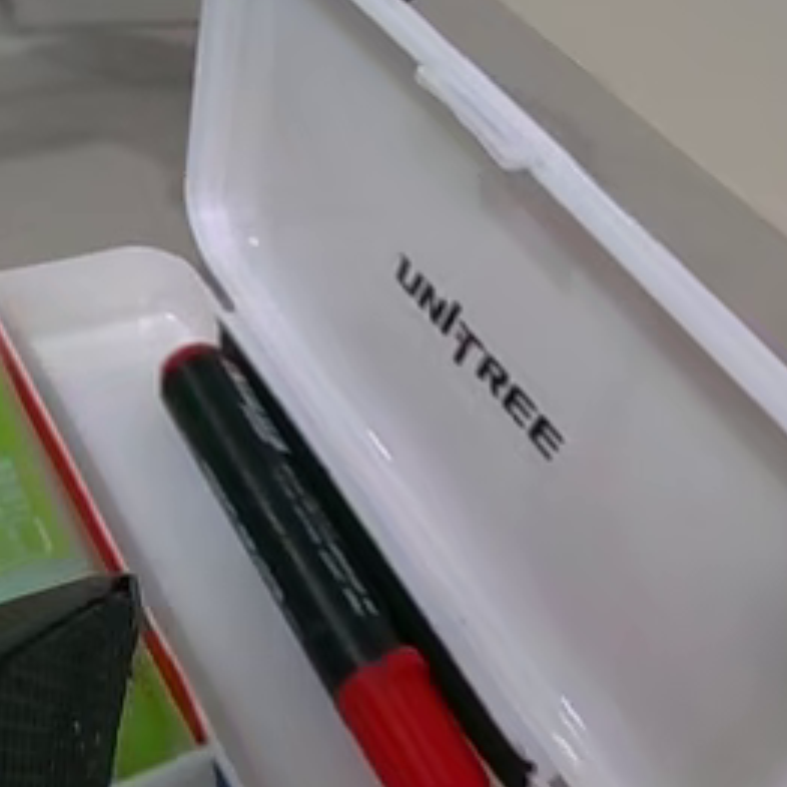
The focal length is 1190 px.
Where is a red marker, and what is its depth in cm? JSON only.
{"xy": [428, 767], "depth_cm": 20.6}
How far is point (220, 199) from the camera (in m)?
0.283
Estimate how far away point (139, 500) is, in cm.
25.5
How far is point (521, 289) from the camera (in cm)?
21.8
